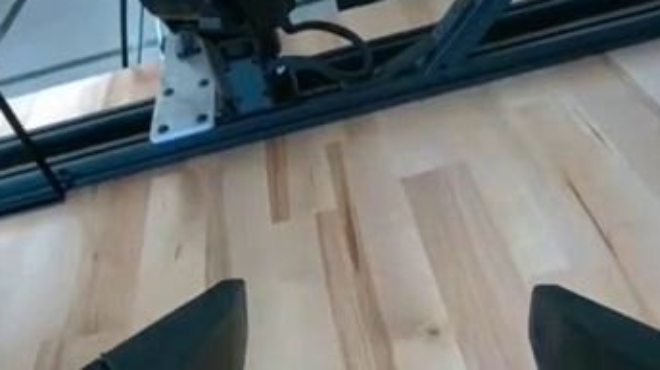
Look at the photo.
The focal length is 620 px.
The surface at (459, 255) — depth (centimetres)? I'd say 34.6 cm.
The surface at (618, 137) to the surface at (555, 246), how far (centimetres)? They're about 10.4 cm apart.
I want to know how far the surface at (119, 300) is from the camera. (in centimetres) 37.6 cm.
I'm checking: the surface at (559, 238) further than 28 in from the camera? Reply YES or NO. NO
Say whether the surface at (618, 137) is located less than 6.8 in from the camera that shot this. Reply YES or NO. NO
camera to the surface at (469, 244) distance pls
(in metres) Around 0.351 m.
